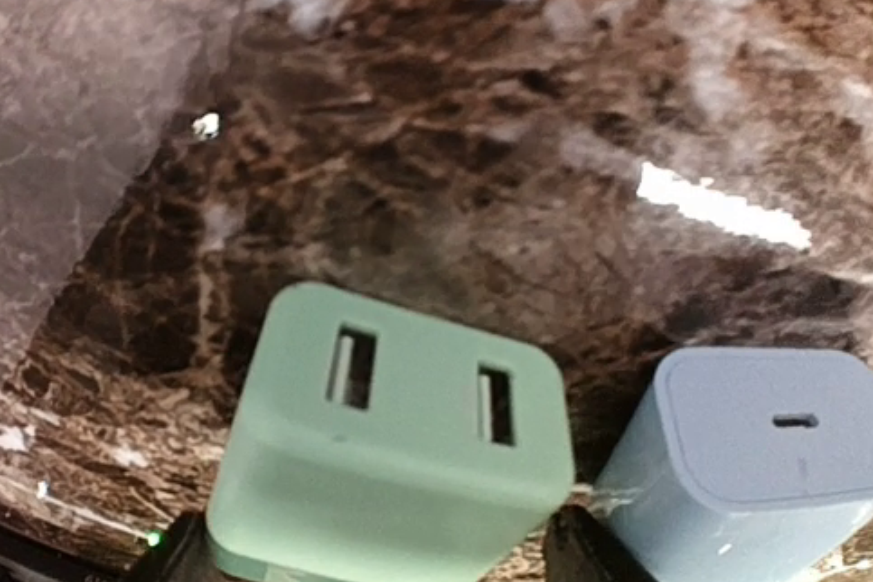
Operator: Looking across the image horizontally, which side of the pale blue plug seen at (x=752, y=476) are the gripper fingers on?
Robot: left
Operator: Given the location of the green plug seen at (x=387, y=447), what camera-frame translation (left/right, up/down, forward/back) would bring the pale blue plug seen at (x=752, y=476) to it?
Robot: 4.7 centimetres left, then 0.8 centimetres up, then 0.1 centimetres back
